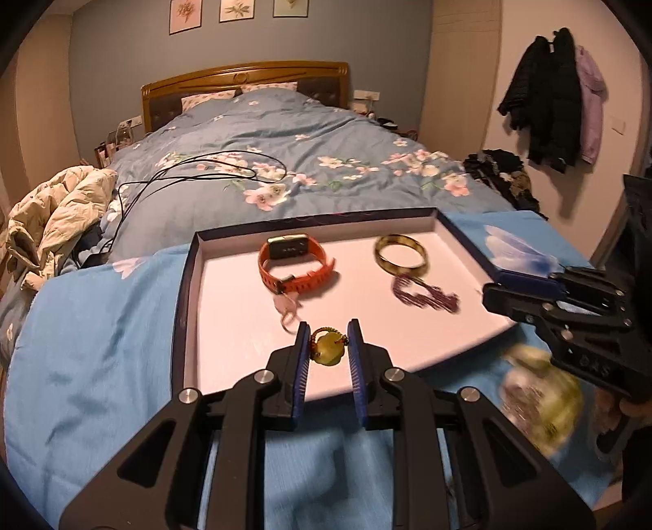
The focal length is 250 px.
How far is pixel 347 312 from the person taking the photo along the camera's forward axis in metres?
0.214

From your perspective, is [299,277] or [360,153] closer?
[299,277]

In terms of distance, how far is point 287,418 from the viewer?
0.191 feet

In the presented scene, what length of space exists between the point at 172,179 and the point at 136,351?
472mm

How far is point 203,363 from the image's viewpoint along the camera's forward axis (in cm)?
16.6

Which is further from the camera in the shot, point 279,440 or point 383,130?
point 383,130

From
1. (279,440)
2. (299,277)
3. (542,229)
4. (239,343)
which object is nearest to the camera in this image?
(279,440)

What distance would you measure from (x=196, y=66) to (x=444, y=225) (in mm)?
2317

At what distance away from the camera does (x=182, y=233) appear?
392 millimetres

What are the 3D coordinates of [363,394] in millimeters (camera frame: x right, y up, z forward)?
(11, -38, 66)

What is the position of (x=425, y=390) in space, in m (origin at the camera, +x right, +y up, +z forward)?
(0.028, -0.037, 0.062)

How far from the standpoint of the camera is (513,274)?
0.147 meters

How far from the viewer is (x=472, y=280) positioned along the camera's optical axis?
252 millimetres

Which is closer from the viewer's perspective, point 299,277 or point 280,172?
point 299,277

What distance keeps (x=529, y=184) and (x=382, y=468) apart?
182.9 centimetres

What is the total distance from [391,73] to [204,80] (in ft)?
5.570

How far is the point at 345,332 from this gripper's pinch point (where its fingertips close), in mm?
74

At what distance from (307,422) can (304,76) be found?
227.2cm

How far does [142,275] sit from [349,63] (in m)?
2.385

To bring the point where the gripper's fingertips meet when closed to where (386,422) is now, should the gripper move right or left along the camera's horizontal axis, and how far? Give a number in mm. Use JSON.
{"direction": "right", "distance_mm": 17}

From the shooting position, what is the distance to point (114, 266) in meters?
0.231

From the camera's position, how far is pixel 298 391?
0.070 metres

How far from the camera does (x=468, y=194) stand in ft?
2.118

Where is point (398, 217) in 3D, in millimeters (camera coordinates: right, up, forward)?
(88, 57, 299)

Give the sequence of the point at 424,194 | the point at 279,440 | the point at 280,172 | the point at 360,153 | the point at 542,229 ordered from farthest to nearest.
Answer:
the point at 360,153, the point at 280,172, the point at 424,194, the point at 542,229, the point at 279,440

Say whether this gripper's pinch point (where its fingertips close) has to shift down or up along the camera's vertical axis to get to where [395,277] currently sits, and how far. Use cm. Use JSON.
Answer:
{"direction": "up", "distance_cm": 2.1}

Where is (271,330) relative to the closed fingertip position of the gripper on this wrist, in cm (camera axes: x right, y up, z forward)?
(-4.5, -2.0, 6.5)
